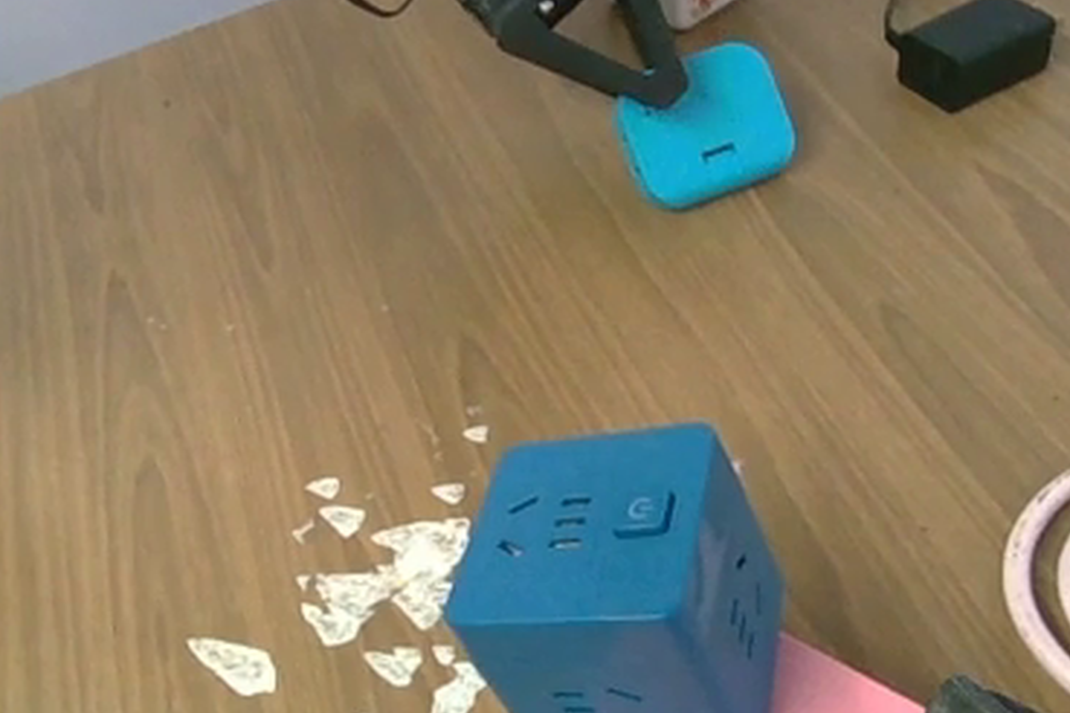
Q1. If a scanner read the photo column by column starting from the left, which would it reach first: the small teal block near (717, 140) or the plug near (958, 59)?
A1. The small teal block

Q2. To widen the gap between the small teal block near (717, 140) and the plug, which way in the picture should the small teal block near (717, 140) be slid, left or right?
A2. Left

